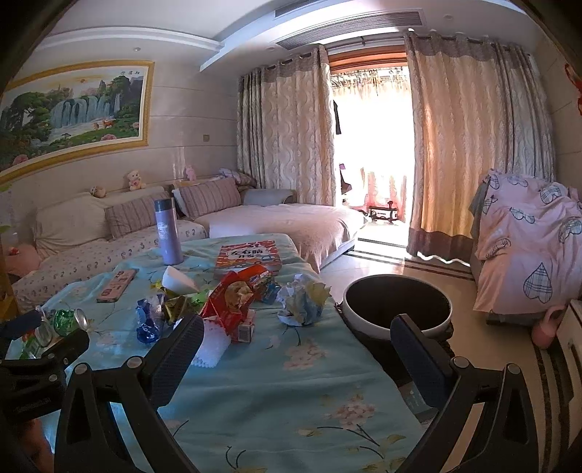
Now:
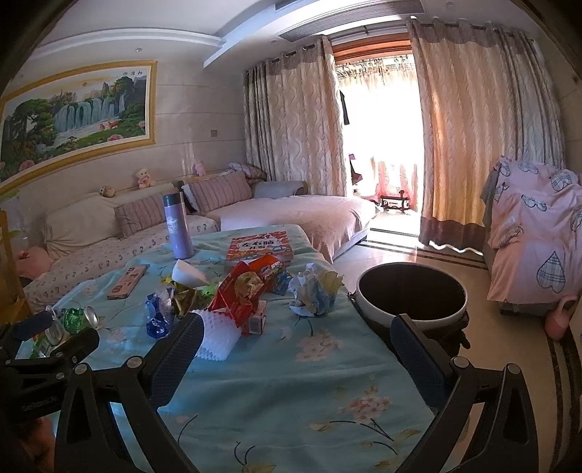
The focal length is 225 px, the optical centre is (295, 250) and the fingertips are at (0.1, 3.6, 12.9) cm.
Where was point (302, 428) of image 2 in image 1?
[290, 433]
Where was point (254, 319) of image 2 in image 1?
[243, 327]
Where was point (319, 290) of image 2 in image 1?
[307, 301]
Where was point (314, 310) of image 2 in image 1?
[301, 320]
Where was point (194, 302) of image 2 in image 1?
[184, 309]
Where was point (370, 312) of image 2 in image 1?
[356, 322]
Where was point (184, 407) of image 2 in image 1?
[175, 412]
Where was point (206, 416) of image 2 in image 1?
[197, 421]
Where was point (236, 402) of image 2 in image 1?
[226, 408]
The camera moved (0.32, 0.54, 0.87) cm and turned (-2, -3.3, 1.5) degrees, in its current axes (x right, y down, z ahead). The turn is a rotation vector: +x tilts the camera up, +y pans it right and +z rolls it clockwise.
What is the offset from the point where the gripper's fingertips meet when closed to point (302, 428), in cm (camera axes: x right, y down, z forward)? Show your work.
In image 1: (290, 433)
Lens distortion: too large to triangulate
Depth by eye ≈ 16.5 cm
Right of the camera ≈ 0.7 cm
Down from the camera ≈ 17.1 cm
From the fingertips = (right, down, depth) - fingertips = (0.7, 17.1, 16.5) - (0.1, 3.6, 12.9) = (0.6, 13.5, 3.6) cm
Between the fingers? no
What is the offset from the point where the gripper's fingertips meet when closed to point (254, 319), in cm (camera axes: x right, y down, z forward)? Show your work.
In image 1: (243, 327)
Lens distortion: small
Without the rotation = (243, 327) rotated by (2, 3.3, -1.5) degrees = (259, 319)
Shift in x = 259 - 254 = 5 px, too small to triangulate
Depth by eye ≈ 30.1 cm
Right of the camera ≈ -5.7 cm
Down from the camera ≈ 9.7 cm
From the fingertips = (right, down, depth) - fingertips = (-5.7, 9.7, 30.1) - (0.1, 3.6, 12.9) = (-5.8, 6.1, 17.2) cm
Between the fingers? no
